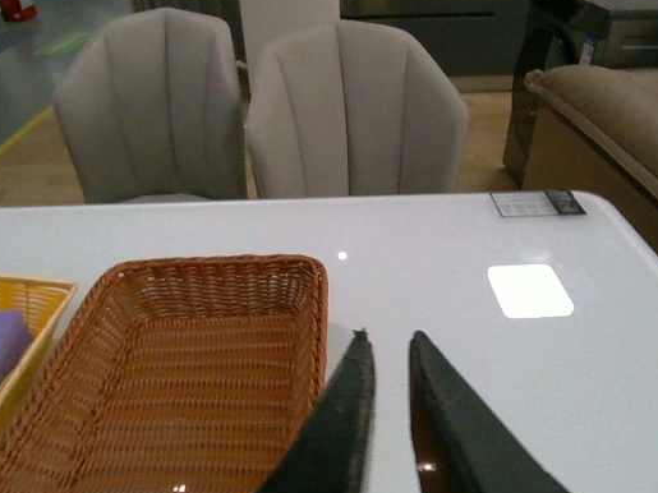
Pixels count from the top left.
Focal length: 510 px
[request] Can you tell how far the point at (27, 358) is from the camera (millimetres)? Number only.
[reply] 479
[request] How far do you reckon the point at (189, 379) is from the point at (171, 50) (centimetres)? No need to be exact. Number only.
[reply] 86
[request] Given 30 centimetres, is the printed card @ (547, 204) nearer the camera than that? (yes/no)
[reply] no
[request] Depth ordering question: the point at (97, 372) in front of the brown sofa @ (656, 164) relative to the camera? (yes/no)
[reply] yes
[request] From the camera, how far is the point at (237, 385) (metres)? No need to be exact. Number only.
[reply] 0.50
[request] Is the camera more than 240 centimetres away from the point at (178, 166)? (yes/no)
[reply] no
